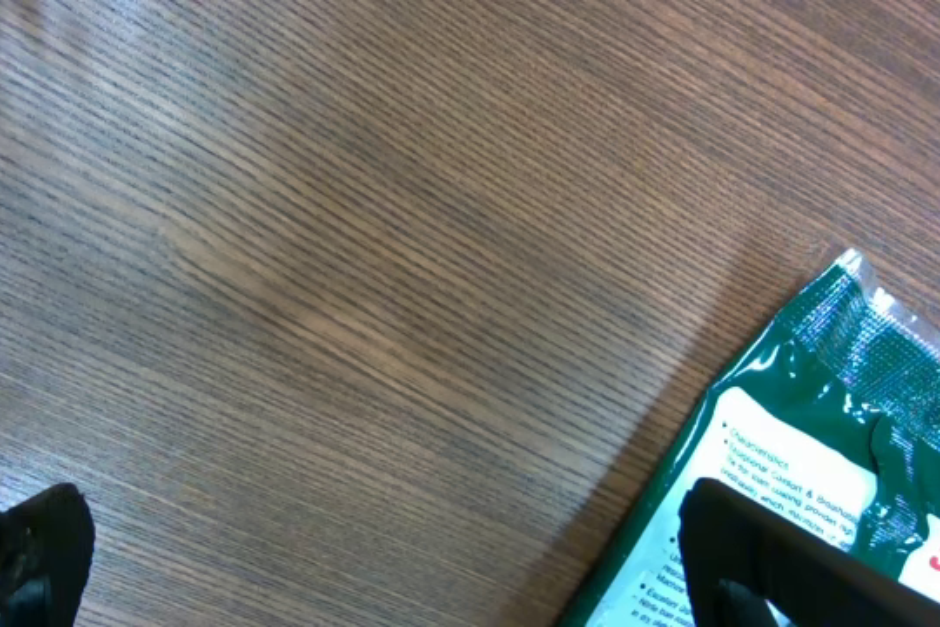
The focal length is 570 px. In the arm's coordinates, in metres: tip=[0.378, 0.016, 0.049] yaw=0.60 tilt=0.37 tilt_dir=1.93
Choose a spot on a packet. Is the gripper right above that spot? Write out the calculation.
Packet: pixel (812, 429)
Going straight down, the gripper lands at: (362, 416)
Offset right in the image ≈ 0.136 m
Offset up in the image ≈ -0.007 m
Image right, in the arm's axes = (cos(yaw), sin(yaw)) = (cos(0.60), sin(0.60)) = (0.825, 0.565)
Image up, in the arm's axes = (-sin(yaw), cos(yaw)) = (-0.565, 0.825)
Move = offset right × image right + offset up × image up = 0.136 × (0.825, 0.565) + (-0.007) × (-0.565, 0.825) = (0.116, 0.071) m
Target = tip + move = (0.378, 0.016) + (0.116, 0.071) = (0.494, 0.087) m
Distance to move = √(0.116² + 0.071²) = 0.136 m
Lined up (within 0.02 m)? 0.136 ≥ 0.02, so no
